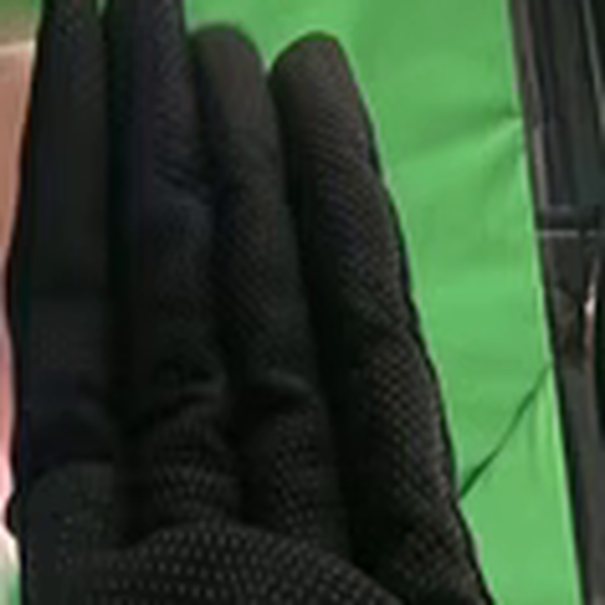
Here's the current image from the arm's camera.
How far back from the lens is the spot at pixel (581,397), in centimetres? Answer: 263.5
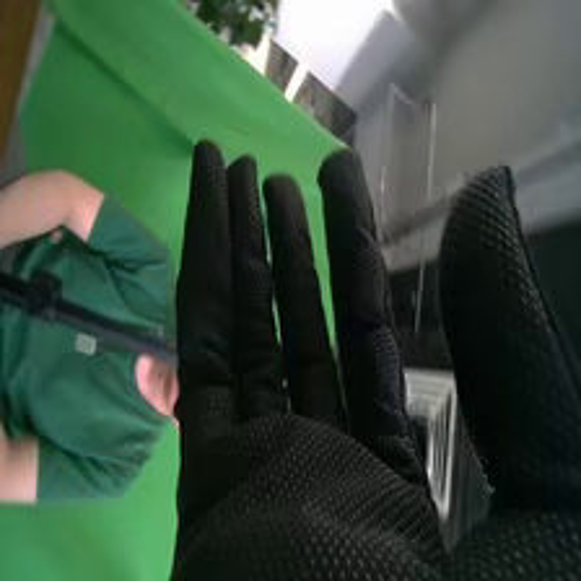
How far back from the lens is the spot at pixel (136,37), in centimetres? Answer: 109.5
